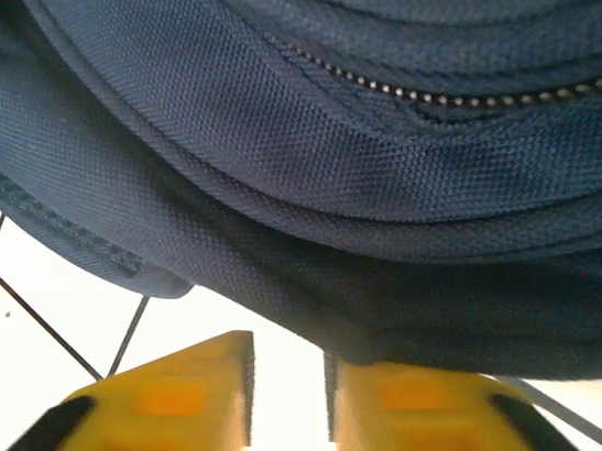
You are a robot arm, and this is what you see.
### which way in the cam pic up or down so the jaws face the large dark navy fabric backpack at <392, 158>
Answer in a sentence.
Aiming the end effector at the large dark navy fabric backpack at <392, 158> requires, in the camera image, a move up.

### What distance is the small metal-toothed zipper at <560, 94> from the robot's fingertips? No need to be exact. Answer in a sentence.
Measured from the fingertips, the small metal-toothed zipper at <560, 94> is 7 cm away.

### Align with the large dark navy fabric backpack at <392, 158>: left or right? Answer in a sentence.
Relative to the end effector, the large dark navy fabric backpack at <392, 158> falls on the right.

